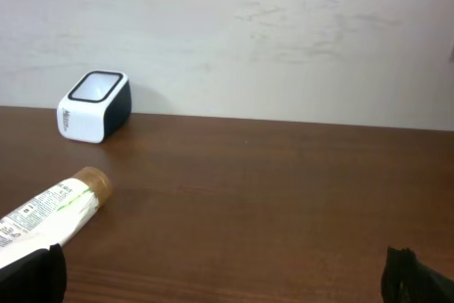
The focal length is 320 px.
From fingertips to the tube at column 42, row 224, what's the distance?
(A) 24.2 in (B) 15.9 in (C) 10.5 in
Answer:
C
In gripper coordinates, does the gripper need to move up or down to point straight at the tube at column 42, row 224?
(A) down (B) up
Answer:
A
